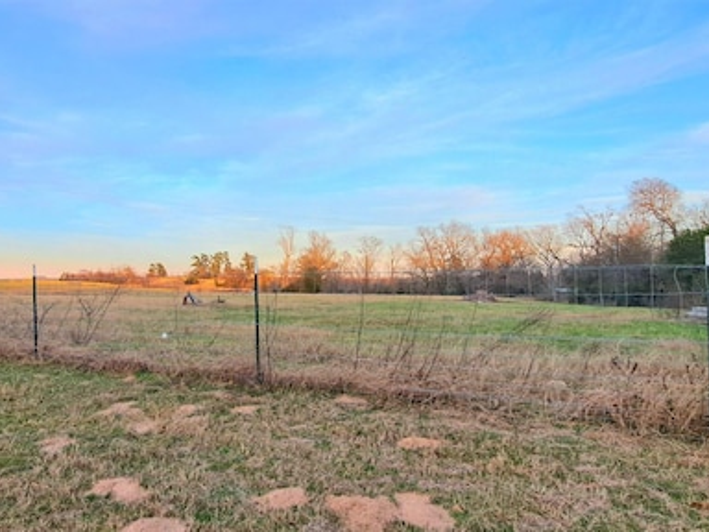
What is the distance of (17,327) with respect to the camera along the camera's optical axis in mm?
6954

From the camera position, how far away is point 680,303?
6393 mm

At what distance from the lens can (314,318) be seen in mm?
12122

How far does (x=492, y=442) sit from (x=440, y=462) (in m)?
0.57

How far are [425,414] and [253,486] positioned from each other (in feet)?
6.05

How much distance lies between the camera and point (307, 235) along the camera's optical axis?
33.2 metres

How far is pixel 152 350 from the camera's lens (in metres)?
6.42

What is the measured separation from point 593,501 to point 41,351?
20.6 feet

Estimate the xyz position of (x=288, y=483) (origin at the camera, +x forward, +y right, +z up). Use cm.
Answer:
(266, -37, -117)

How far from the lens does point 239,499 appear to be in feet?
7.99

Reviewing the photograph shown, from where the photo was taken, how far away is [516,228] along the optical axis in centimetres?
3395

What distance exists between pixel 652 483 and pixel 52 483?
320 centimetres

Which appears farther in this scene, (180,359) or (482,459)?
(180,359)

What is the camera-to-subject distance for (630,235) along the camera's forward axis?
33.5 meters

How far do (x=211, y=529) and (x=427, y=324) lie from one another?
400cm

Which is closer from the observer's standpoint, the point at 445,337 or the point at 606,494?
the point at 606,494

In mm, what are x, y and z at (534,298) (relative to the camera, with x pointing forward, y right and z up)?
(5079, 1688, -313)

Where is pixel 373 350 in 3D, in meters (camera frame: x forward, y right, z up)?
(5.83, 0.19, -0.97)

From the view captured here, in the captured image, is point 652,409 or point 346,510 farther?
point 652,409

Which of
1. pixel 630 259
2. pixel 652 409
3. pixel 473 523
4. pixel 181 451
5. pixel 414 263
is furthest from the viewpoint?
pixel 630 259

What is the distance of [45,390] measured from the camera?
459cm

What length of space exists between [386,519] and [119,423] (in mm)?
2366

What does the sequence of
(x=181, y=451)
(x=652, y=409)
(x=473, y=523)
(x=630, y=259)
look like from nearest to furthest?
(x=473, y=523), (x=181, y=451), (x=652, y=409), (x=630, y=259)
